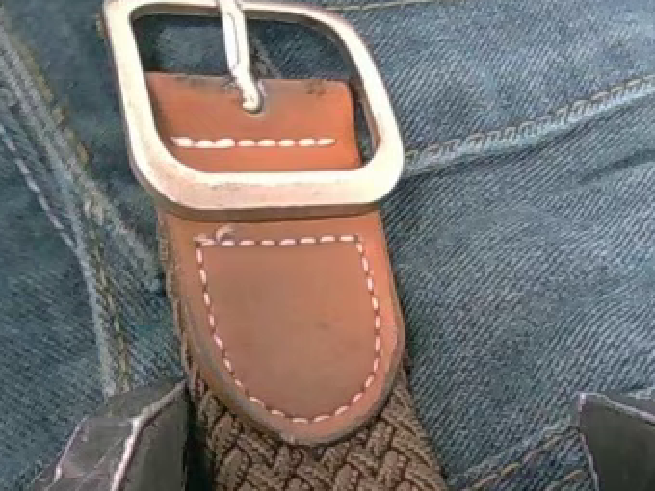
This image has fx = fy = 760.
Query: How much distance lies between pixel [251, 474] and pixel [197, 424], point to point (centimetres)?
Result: The distance separating pixel [251, 474] and pixel [197, 424] is roughly 1.0 cm.
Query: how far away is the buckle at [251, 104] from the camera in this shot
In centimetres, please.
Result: Relative to the camera, the buckle at [251, 104] sits at a depth of 12.0 cm.
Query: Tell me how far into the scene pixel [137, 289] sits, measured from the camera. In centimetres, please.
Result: The range from the camera to pixel [137, 289] is 11.1 cm.
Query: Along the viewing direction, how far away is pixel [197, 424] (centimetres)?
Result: The image puts pixel [197, 424] at a depth of 9.6 cm.
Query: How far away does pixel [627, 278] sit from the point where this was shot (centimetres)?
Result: From where the picture was taken, pixel [627, 278] is about 12.2 cm away.
